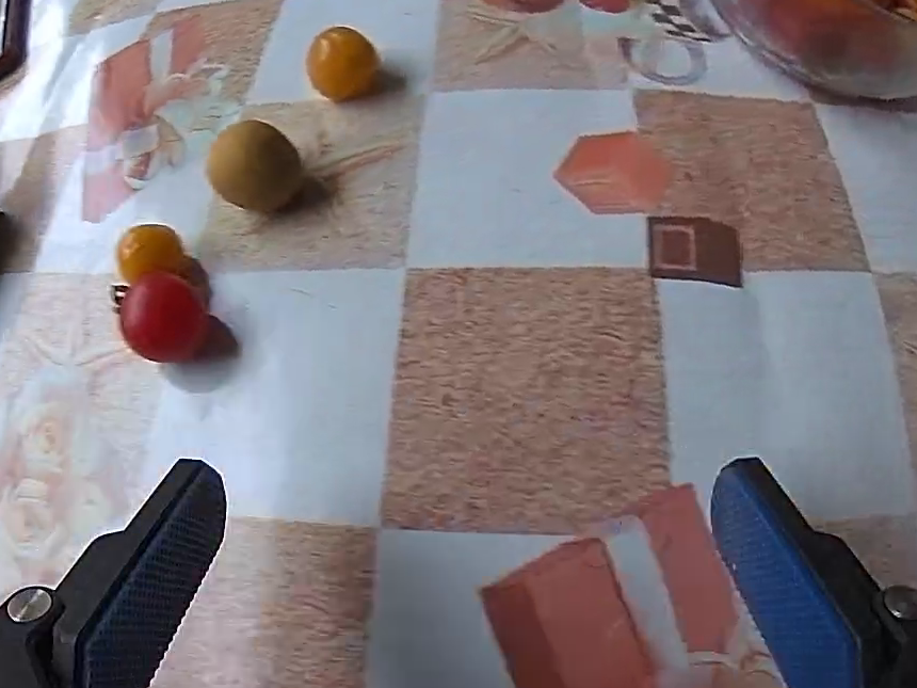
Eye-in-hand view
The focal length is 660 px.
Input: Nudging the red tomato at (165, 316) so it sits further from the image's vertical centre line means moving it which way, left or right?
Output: Left
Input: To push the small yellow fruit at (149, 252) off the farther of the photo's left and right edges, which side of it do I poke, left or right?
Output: Left
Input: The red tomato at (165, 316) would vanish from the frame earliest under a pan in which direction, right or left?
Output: Right
